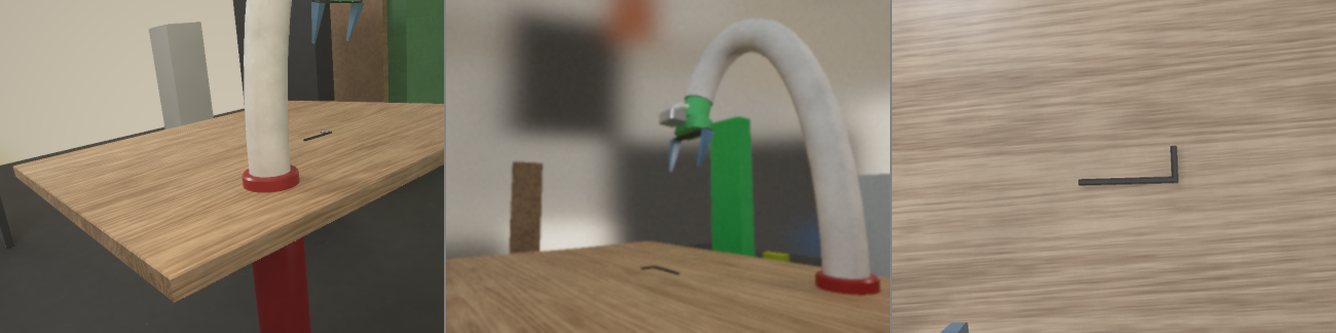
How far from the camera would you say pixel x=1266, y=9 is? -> Roughly 30.2 cm.
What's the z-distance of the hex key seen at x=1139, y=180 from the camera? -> Roughly 28.5 cm.
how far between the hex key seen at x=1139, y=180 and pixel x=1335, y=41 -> Roughly 21.0 cm.
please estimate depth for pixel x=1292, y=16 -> Roughly 30.0 cm.
